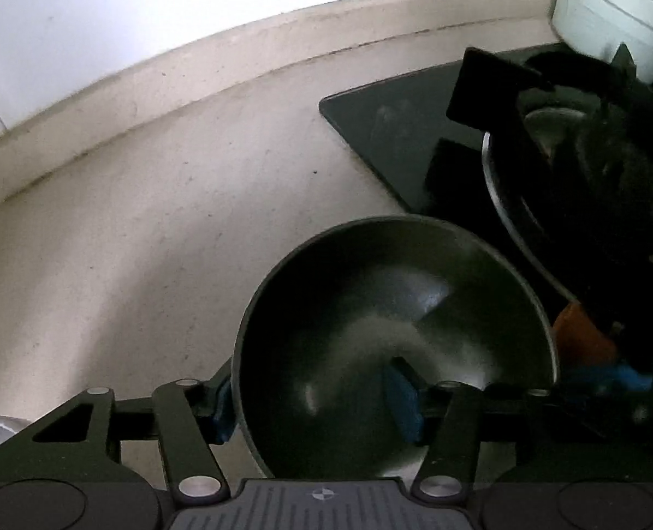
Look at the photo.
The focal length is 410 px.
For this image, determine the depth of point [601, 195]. 19.8 cm
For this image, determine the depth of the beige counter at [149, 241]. 21.3 cm
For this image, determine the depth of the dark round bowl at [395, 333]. 15.8 cm
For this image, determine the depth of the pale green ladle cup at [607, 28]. 26.5 cm
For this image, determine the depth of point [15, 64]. 17.6 cm
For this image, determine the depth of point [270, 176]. 23.6 cm
